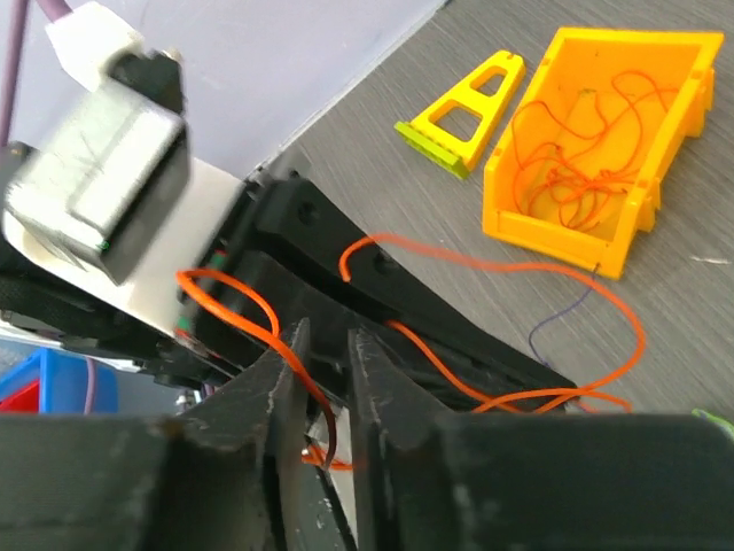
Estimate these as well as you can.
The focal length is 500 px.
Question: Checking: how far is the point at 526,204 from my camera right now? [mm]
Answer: 467 mm

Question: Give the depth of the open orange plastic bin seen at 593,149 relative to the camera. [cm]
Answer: 45.8 cm

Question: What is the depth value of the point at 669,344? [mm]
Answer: 383 mm

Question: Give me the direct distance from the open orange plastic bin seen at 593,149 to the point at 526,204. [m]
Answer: 0.075 m

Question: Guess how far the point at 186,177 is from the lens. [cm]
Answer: 14.5 cm

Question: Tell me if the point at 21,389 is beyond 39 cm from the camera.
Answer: yes

